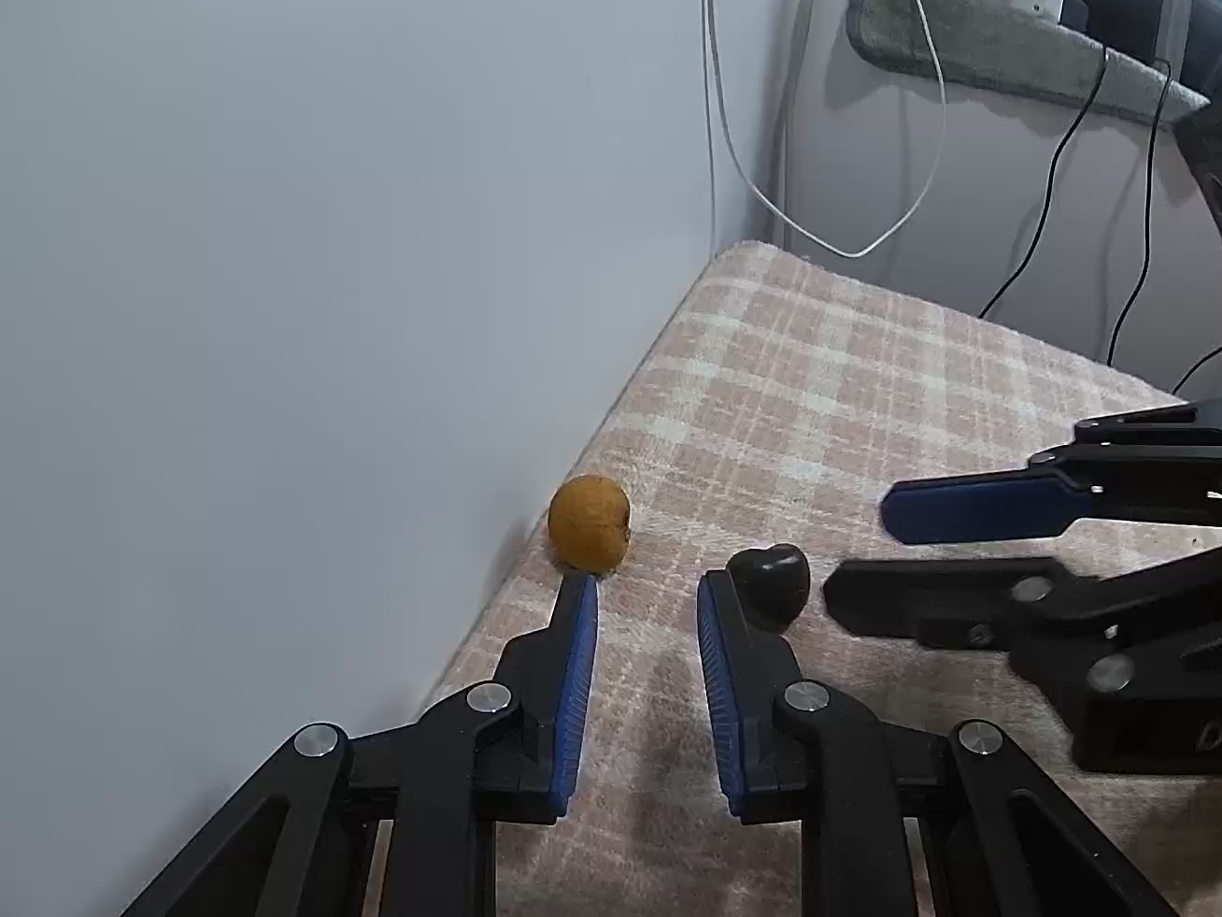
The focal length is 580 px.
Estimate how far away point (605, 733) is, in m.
0.132
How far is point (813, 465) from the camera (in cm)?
20.3
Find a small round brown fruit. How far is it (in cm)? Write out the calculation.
Location: (588, 522)
Edge pixels: (545, 523), (629, 526)
Size in the image = sqrt((629 - 545)^2 + (526 - 523)^2) = 84 px
Real size ≈ 2.4 cm
Depth = focal length * real size / size in the image = 580 * 2.4 / 84 = 16.6 cm
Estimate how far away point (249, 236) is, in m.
0.061
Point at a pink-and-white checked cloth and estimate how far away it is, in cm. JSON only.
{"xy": [893, 400], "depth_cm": 23.1}
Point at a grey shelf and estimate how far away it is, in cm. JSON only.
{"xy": [985, 35], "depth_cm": 29.3}
